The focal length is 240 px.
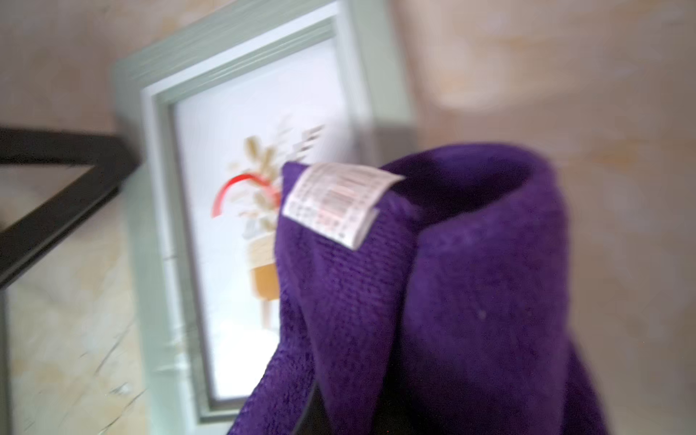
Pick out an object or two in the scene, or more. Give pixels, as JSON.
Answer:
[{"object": "cloth", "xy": [471, 302]}]

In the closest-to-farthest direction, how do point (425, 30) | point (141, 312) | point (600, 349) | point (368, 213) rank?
point (368, 213) < point (600, 349) < point (425, 30) < point (141, 312)

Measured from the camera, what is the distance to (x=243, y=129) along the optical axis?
133 millimetres

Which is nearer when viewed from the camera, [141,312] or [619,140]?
[619,140]

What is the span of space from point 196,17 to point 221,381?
0.628 feet

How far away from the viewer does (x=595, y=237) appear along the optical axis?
96 millimetres

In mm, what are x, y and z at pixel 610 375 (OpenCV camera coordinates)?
(99, 57, 92)

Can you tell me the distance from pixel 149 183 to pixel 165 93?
52 millimetres

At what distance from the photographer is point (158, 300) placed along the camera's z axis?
0.14 m

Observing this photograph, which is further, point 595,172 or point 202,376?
point 202,376

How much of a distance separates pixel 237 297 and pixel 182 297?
3.5 cm

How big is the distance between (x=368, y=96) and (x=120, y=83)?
0.530 ft

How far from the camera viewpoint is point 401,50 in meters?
0.12

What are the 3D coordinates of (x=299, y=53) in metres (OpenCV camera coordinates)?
(-0.026, -0.079, 0.128)

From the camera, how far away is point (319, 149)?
12.1 centimetres

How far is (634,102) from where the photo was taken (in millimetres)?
96

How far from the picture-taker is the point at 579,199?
9.8 cm

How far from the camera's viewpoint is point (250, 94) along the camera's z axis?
134 millimetres
